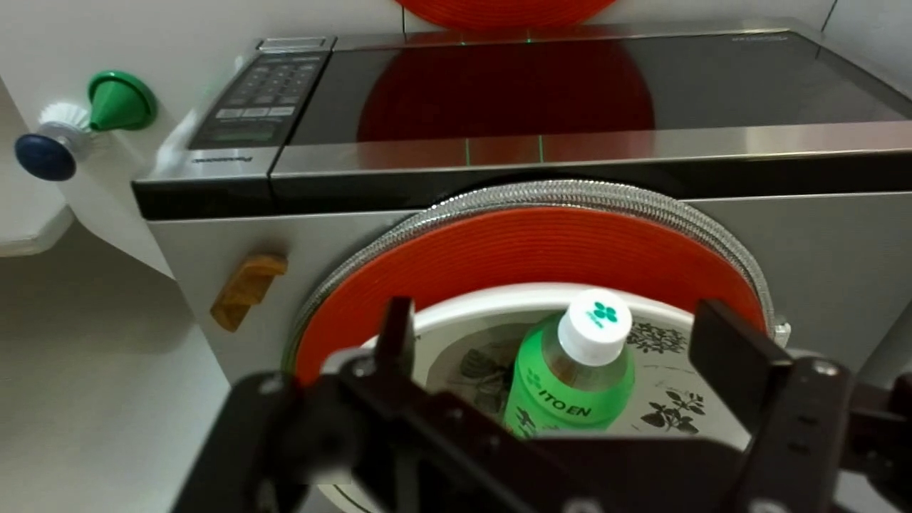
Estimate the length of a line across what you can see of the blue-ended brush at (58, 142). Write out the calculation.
Actual size ≈ 6.6 cm
Endpoints: (39, 120), (76, 163)
Size in the image = √((76 - 39)² + (163 - 120)²) = 57 px
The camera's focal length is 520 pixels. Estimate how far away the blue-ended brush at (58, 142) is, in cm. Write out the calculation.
Distance = focal length · actual size / size in the image = 520 · 6.6 / 57 = 60.2 cm
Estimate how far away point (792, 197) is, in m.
0.333
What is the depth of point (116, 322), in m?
0.867
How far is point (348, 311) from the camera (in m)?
0.367
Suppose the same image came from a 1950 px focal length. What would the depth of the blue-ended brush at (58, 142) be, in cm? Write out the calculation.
Distance = focal length · actual size / size in the image = 1950 · 6.6 / 57 = 225.8 cm
